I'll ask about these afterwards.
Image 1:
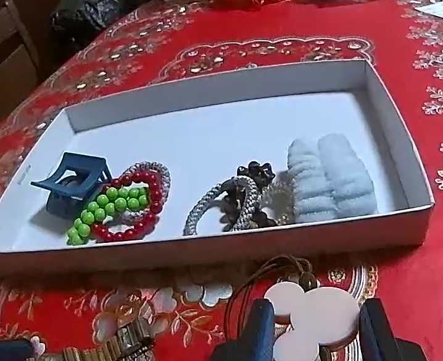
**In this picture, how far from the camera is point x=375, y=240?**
Approximately 20.5 centimeters

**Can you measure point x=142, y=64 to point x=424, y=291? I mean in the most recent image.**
Approximately 50.0 centimeters

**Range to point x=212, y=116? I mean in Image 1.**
Approximately 37.4 centimeters

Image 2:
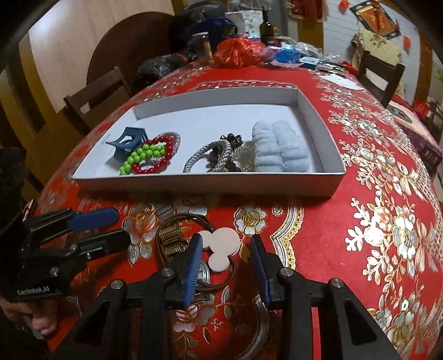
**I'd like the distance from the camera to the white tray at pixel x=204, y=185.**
Approximately 14.9 centimeters

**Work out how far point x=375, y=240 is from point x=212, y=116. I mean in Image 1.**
Approximately 21.8 centimeters

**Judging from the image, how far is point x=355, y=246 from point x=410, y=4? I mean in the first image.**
Approximately 58.3 centimeters

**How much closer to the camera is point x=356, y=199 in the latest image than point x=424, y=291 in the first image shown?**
5.0 centimeters

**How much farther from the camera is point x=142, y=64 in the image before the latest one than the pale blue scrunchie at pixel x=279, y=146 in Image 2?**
41.9 centimeters

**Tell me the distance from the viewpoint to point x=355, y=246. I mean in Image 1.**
Approximately 21.0 centimeters

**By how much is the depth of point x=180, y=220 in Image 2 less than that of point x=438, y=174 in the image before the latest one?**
9.8 centimeters

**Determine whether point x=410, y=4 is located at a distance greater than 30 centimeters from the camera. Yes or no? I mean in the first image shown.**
Yes

